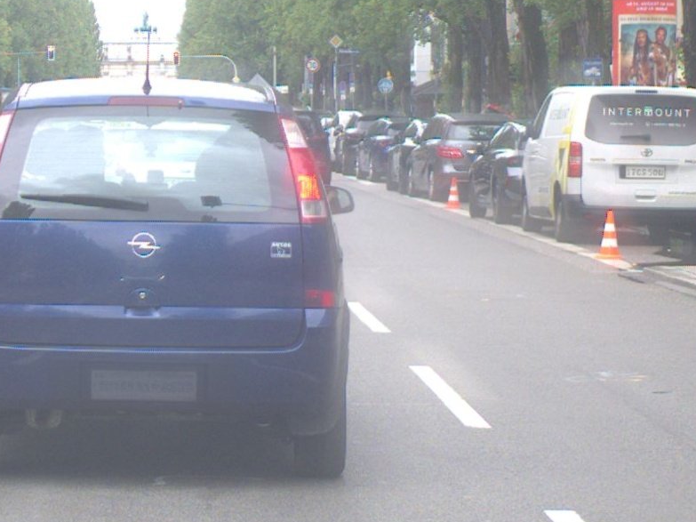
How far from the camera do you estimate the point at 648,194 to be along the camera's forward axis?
3552 centimetres

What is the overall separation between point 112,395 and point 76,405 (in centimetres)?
14

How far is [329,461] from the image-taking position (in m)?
11.7

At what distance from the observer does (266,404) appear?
11376mm

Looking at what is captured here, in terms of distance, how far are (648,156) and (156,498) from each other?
24190mm

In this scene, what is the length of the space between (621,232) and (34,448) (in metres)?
24.6

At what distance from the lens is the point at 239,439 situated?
1150 centimetres

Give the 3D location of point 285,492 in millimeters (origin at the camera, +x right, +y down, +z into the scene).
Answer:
(-240, 885, 11775)

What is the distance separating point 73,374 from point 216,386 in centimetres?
54

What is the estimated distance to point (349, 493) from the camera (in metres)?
11.9

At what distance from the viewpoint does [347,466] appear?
38.5ft

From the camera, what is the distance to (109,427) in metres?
11.3

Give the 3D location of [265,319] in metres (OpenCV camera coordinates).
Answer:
(-0.31, 0.22, 11.41)

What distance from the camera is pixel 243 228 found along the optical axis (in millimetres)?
11612

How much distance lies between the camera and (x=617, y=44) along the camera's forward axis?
228 ft

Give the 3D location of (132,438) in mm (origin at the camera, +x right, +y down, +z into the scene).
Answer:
(-802, 657, 11326)
